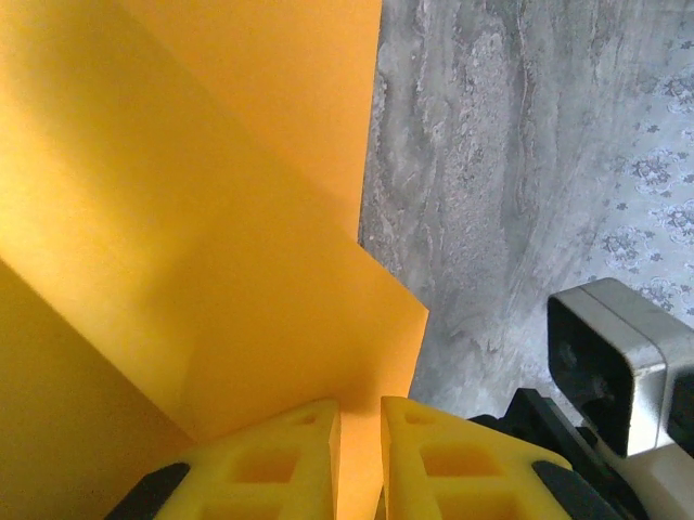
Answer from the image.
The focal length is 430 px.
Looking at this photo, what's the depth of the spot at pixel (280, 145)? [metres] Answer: 0.07 m or so.
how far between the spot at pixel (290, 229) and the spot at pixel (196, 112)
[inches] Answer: About 1 in, straight-line.
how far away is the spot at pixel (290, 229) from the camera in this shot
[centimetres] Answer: Roughly 8 cm.
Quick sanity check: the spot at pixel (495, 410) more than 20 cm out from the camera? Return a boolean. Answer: True
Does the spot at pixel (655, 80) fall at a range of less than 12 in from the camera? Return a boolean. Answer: False
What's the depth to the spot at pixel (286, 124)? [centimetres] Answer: Close to 7 cm.
